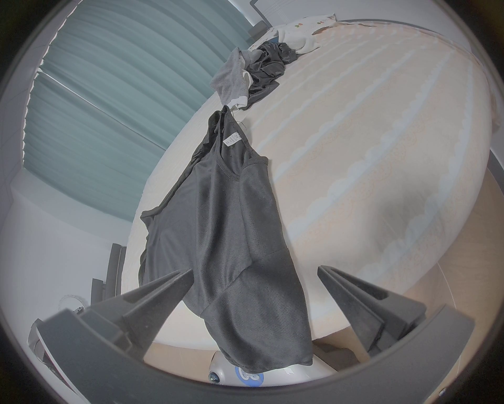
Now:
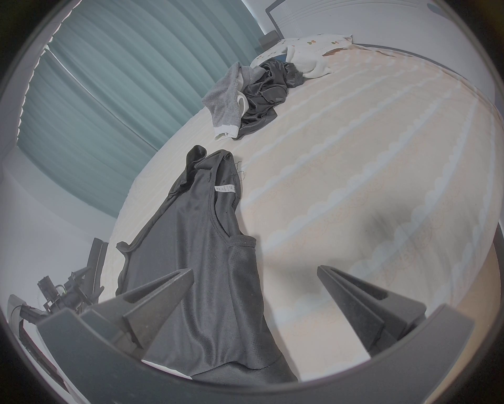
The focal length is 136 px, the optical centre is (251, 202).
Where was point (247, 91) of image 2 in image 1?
[250, 69]
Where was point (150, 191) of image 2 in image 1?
[167, 178]
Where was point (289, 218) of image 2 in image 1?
[305, 138]
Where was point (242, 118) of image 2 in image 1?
[249, 90]
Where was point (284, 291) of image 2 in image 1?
[314, 187]
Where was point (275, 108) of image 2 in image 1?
[276, 80]
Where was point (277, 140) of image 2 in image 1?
[283, 98]
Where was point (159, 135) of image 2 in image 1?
[166, 136]
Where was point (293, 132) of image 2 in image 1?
[295, 90]
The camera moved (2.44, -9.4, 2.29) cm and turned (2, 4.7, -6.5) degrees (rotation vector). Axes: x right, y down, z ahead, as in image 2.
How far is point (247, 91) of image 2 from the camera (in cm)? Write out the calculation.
Same point in image 1: (250, 69)
Lens distortion: too large to triangulate
Depth by eye ≈ 29.6 cm
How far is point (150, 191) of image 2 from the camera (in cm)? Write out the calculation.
Same point in image 1: (167, 178)
Lens distortion: too large to triangulate
Depth by eye ≈ 54.2 cm
